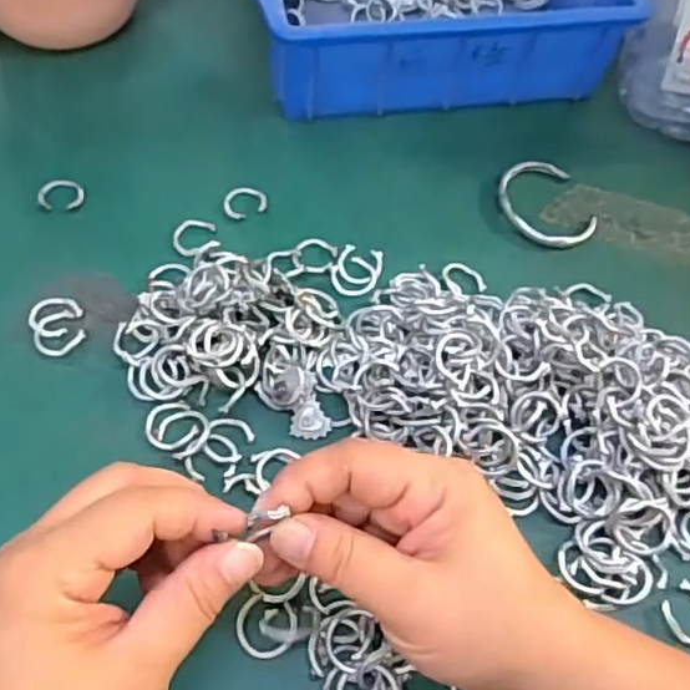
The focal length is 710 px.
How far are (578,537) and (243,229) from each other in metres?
0.24

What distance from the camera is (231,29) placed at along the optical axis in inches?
20.07

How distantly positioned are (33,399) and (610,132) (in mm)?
400

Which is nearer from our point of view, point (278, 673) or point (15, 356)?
point (278, 673)

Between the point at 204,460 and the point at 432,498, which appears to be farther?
the point at 204,460

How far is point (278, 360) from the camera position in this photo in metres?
0.36

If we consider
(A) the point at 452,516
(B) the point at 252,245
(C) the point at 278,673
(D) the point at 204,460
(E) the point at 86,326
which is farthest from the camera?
(B) the point at 252,245

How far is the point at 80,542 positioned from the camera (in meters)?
0.21

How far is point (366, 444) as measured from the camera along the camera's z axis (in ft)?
0.81

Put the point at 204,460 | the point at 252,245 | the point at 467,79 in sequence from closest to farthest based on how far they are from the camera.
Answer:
the point at 204,460 → the point at 252,245 → the point at 467,79

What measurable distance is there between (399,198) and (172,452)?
21.0 cm

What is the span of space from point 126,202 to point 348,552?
0.27m

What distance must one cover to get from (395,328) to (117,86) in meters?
0.27

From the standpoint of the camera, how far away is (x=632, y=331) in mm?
367

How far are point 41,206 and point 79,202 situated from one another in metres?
0.02

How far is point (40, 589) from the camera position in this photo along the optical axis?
20.4 centimetres

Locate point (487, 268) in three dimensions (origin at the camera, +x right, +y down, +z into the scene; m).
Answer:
(0.083, -0.045, 0.419)

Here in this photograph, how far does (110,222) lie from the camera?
1.349ft

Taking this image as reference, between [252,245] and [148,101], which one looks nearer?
[252,245]

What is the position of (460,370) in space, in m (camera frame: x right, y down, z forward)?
(0.056, 0.012, 0.347)

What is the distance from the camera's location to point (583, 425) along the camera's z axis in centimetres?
35.8

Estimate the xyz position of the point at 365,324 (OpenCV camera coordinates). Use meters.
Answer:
(0.011, -0.011, 0.378)

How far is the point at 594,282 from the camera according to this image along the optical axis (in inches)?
16.37
